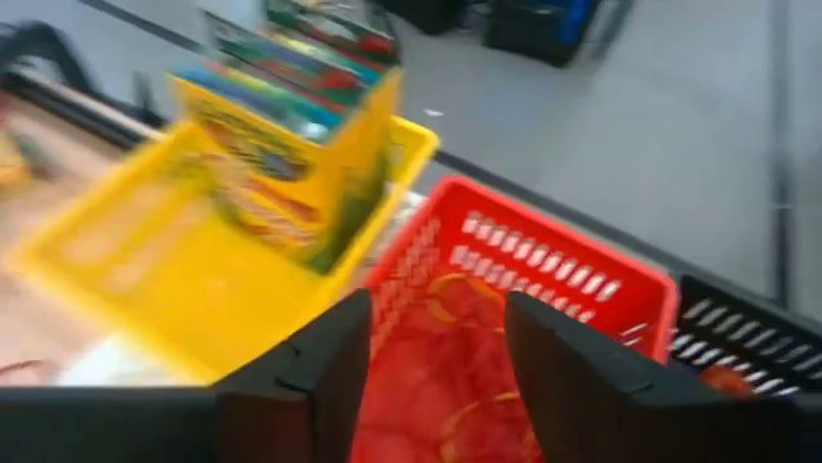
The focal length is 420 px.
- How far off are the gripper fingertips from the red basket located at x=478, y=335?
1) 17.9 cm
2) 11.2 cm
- 2
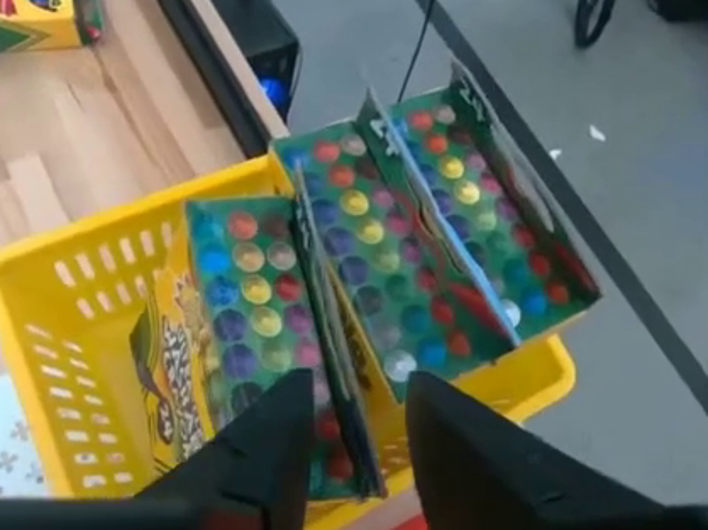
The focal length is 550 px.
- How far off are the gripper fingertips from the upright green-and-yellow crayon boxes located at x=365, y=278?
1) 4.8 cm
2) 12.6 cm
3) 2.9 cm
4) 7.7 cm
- 3
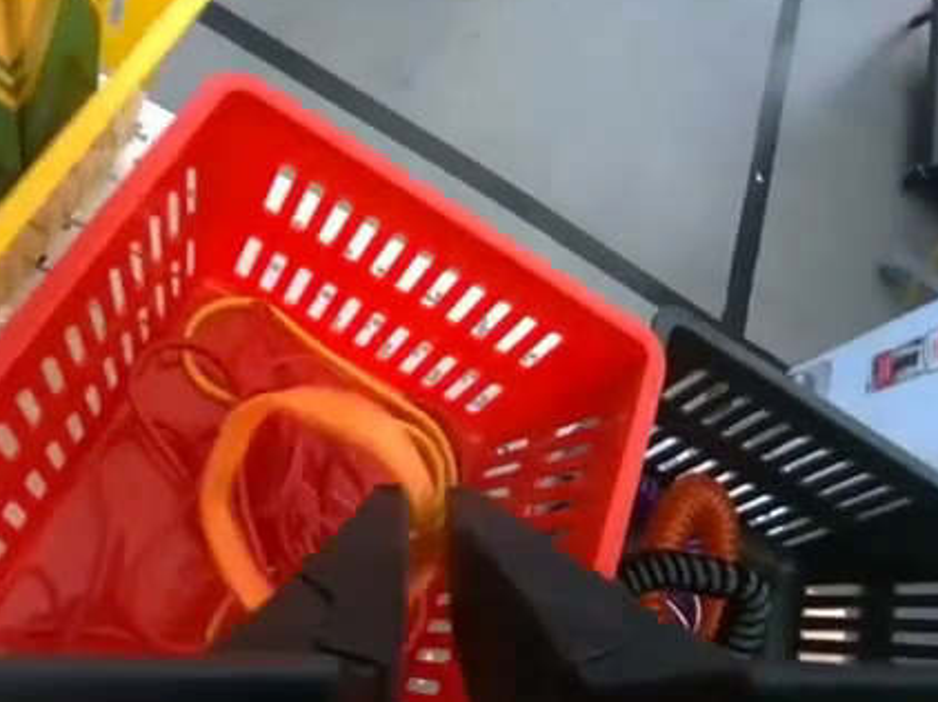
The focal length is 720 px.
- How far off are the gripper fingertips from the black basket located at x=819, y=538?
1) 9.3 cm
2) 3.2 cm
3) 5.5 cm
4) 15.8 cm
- 4
